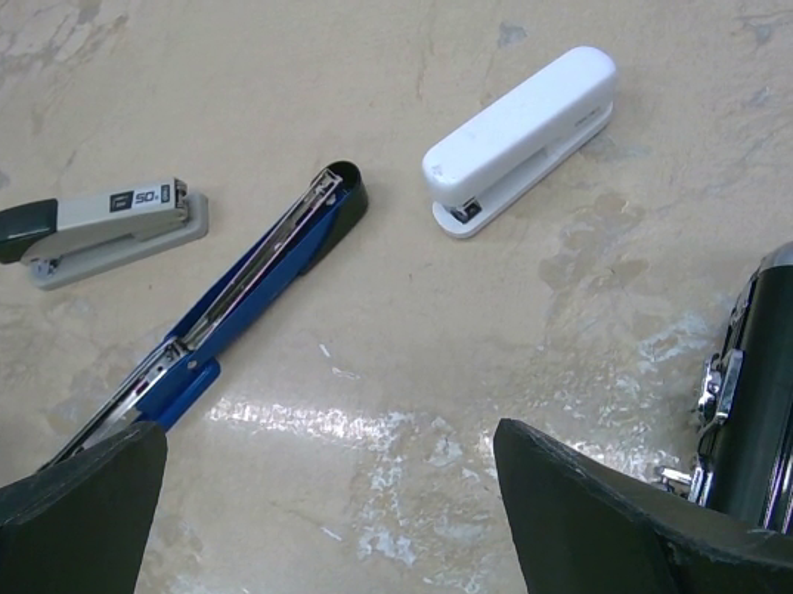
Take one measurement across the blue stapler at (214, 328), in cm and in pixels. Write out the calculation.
Actual size ≈ 3.0 cm
Endpoints: (192, 308), (230, 343)
Size in the image = √((230 − 192)² + (343 − 308)²) = 52 px
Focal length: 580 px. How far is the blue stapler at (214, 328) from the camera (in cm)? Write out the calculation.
Distance from the camera = focal length × actual size / size in the image = 580 × 3.0 / 52 = 33.5 cm
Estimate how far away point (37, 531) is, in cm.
8.7
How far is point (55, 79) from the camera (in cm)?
49.3
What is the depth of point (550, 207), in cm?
30.0
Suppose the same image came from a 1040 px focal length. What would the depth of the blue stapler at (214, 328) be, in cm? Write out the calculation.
Distance from the camera = focal length × actual size / size in the image = 1040 × 3.0 / 52 = 60.0 cm
